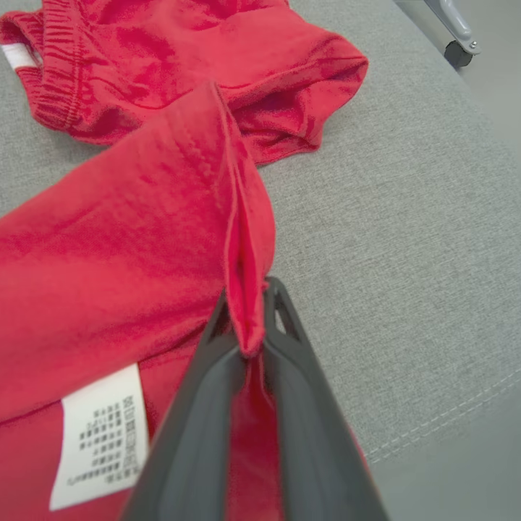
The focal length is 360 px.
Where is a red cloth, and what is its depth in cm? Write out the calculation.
Position in the image: (128, 51)
Opposite edges: (22, 81), (361, 81)
Span in pixels = 361 - 22 = 339 px
Real span ≈ 19.6 cm
Distance = focal length * real span / span in pixels = 360 * 19.6 / 339 = 20.8 cm
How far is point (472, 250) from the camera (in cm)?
20.9
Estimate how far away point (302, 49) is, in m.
0.191
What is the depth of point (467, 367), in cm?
18.8
